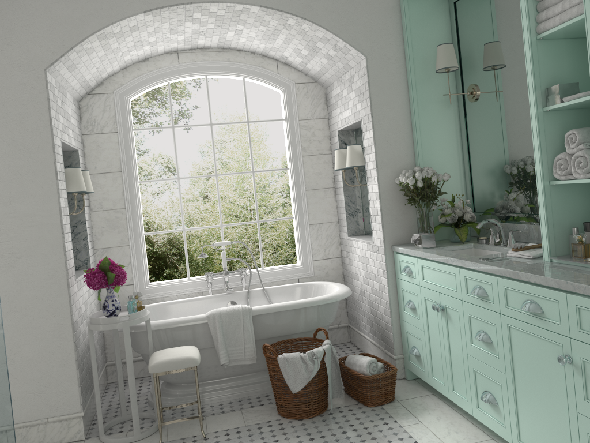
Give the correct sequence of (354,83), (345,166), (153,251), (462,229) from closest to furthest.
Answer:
(462,229) → (354,83) → (345,166) → (153,251)

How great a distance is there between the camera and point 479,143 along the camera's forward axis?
165 inches

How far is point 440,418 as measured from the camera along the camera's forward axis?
3572 millimetres

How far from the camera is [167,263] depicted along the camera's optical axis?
396 inches

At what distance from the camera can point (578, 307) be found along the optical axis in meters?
2.32

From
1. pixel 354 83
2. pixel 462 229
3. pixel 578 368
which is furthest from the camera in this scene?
pixel 354 83

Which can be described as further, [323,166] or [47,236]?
[323,166]

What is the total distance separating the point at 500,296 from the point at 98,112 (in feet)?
13.0

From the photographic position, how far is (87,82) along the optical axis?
4658mm

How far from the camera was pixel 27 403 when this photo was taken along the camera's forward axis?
371 centimetres

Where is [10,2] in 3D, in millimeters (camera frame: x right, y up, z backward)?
(-2059, 1428, -3696)

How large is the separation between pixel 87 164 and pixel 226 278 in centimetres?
174

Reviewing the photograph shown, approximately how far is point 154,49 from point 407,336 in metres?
3.49

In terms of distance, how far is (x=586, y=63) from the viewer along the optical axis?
2.95 m

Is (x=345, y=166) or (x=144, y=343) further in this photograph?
(x=345, y=166)

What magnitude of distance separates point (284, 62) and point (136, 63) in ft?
4.89

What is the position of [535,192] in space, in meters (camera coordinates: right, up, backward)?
(1.69, 0.05, -3.59)

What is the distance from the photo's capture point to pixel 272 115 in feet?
34.5

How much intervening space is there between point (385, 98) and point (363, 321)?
2.18 m

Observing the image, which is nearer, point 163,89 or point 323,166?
point 323,166

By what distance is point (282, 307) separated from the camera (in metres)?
4.23

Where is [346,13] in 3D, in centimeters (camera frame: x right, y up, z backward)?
(43, 155, -426)

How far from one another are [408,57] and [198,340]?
2920 mm
